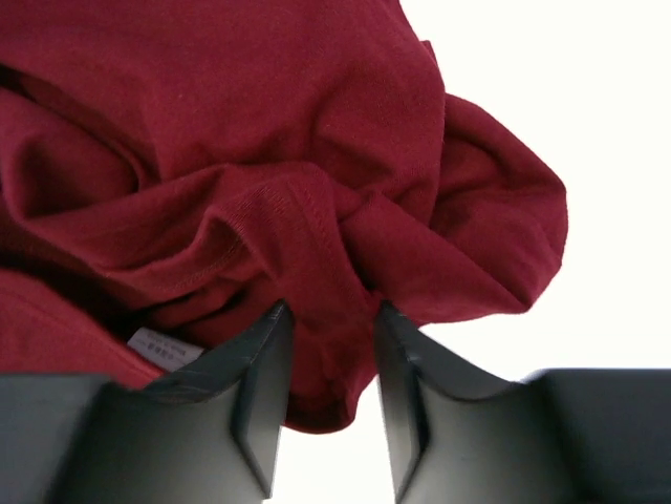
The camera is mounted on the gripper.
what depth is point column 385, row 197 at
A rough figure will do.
The camera sees point column 385, row 197 at a depth of 15 cm.

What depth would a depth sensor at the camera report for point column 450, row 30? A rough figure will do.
The distance between the lens and point column 450, row 30 is 17 cm.

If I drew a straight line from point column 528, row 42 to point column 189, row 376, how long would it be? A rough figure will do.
From point column 528, row 42 to point column 189, row 376 it is 18 cm.

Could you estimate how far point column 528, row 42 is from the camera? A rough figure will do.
Point column 528, row 42 has a depth from the camera of 17 cm.

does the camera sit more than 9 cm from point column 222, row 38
yes

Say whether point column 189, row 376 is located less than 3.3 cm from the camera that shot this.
no

